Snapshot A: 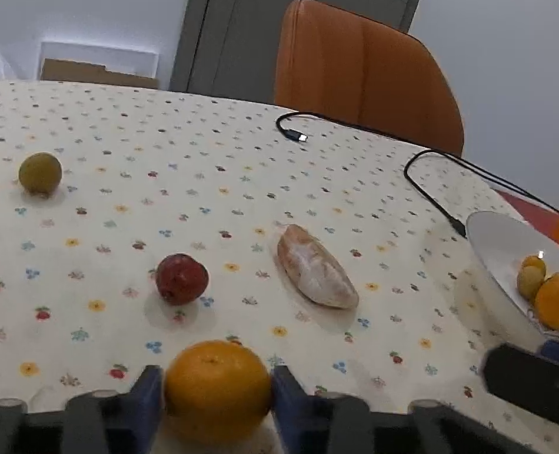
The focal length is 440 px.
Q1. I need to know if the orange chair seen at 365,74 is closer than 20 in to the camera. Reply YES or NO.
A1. NO.

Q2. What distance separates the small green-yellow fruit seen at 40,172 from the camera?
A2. 9.5 in.

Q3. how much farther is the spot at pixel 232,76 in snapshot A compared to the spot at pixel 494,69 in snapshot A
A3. 16.3 in.

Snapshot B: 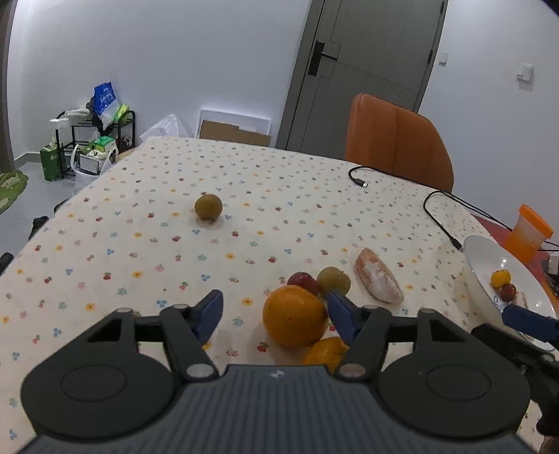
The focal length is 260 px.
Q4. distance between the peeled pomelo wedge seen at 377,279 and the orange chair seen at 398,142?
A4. 24.0 in.

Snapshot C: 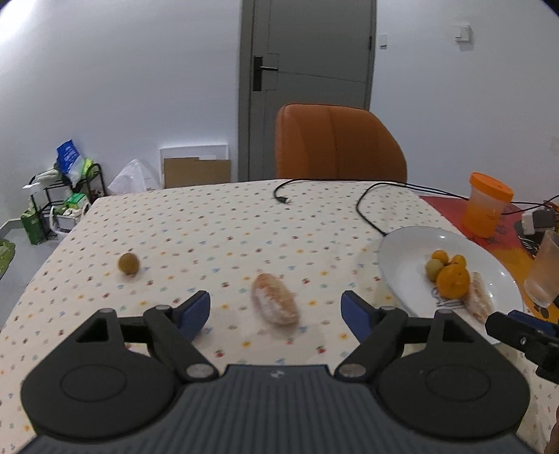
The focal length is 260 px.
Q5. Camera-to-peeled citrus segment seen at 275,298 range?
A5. 9.5 in.

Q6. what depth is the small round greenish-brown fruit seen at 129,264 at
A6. 10.8 in.

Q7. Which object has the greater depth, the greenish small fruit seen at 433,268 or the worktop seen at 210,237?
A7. The worktop.

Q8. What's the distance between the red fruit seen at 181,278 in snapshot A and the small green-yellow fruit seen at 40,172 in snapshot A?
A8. 4.9 in.

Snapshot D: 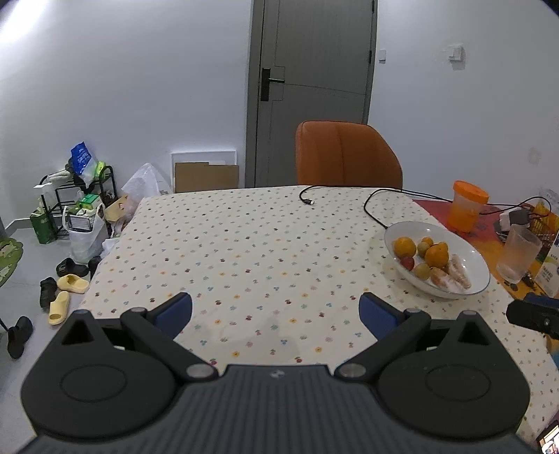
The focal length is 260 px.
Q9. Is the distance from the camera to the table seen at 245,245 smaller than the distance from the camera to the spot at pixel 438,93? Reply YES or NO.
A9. YES.

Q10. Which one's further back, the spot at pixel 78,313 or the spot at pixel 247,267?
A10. The spot at pixel 247,267.

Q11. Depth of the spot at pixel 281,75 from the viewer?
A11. 59.5 in.

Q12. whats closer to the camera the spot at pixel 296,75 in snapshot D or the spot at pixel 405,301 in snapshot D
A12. The spot at pixel 405,301 in snapshot D.

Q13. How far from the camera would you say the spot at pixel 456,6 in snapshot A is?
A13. 55.1 in.

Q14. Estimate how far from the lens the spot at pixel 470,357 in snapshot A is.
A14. 9.5 in.

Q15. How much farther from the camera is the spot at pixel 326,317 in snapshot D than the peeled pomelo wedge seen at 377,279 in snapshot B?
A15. 3.5 in.

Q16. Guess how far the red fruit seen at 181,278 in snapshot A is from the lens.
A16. 7.8 in.

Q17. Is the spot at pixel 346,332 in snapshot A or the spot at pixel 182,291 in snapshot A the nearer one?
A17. The spot at pixel 182,291 in snapshot A.

